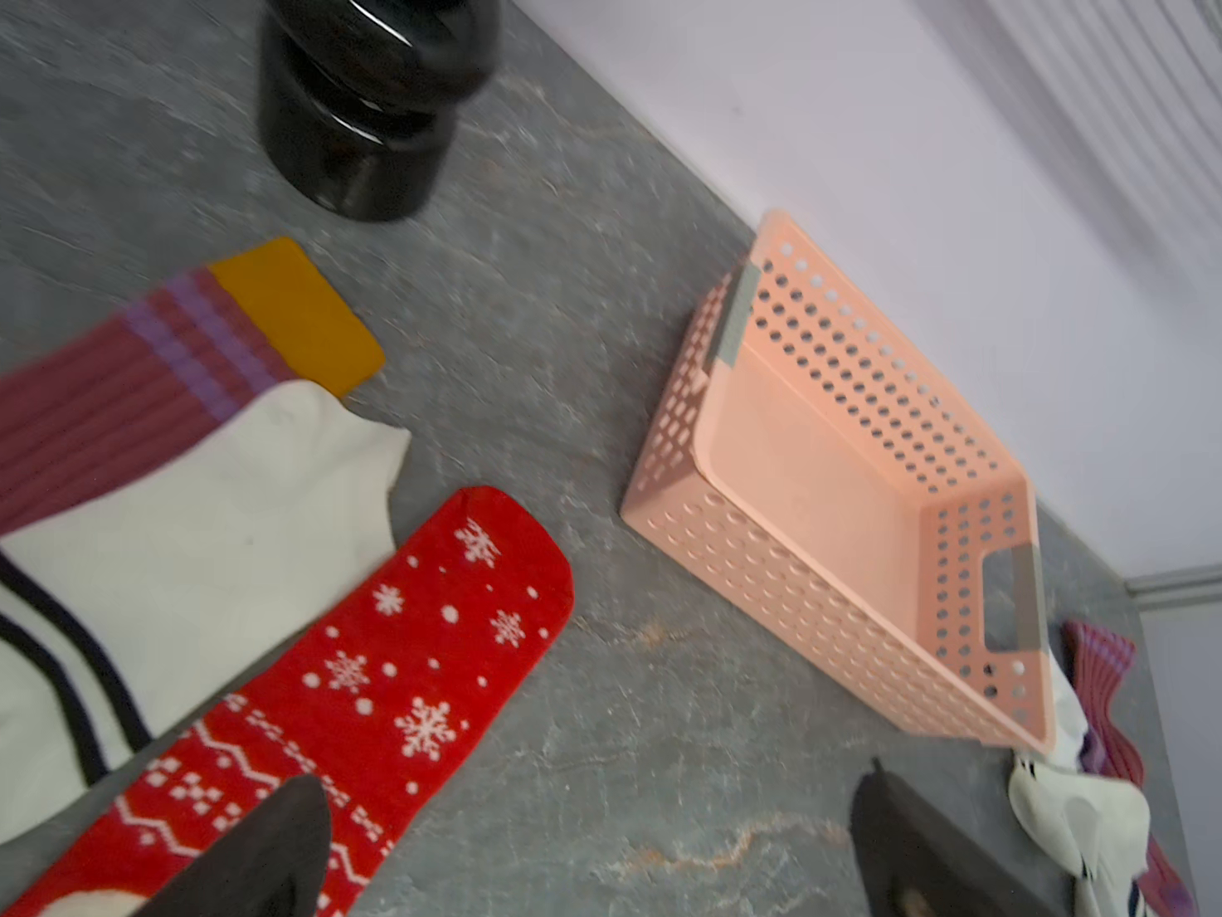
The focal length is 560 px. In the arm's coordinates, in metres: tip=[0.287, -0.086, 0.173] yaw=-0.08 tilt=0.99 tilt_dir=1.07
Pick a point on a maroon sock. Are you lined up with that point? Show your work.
Maroon sock: pixel (35, 404)
Where the gripper would land if lowered vertically: (366, 770)
Gap right in the image ~ -0.128 m
Gap up in the image ~ 0.111 m
Image right, in the arm's axes = (cos(yaw), sin(yaw)) = (cos(-0.08), sin(-0.08)) = (0.997, -0.080)
Image up, in the arm's axes = (-sin(yaw), cos(yaw)) = (0.080, 0.997)
Move = gap right * image right + gap up * image up = -0.128 * (0.997, -0.080) + 0.111 * (0.080, 0.997) = (-0.119, 0.121) m
Goal = tip + move = (0.287, -0.086) + (-0.119, 0.121) = (0.168, 0.035) m
Distance to move = sqrt((-0.119)**2 + 0.121**2) = 0.170 m
Lined up (within 0.02 m)? 0.170 >= 0.02, so no
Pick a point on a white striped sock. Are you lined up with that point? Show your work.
White striped sock: pixel (119, 603)
Where the gripper would land if lowered vertically: (366, 770)
Gap right in the image ~ -0.090 m
Gap up in the image ~ 0.052 m
Image right, in the arm's axes = (cos(yaw), sin(yaw)) = (cos(-0.08), sin(-0.08)) = (0.997, -0.080)
Image up, in the arm's axes = (-sin(yaw), cos(yaw)) = (0.080, 0.997)
Move = gap right * image right + gap up * image up = -0.090 * (0.997, -0.080) + 0.052 * (0.080, 0.997) = (-0.086, 0.059) m
Goal = tip + move = (0.287, -0.086) + (-0.086, 0.059) = (0.201, -0.027) m
Distance to move = sqrt((-0.086)**2 + 0.059**2) = 0.104 m
Lined up (within 0.02 m)? 0.104 >= 0.02, so no
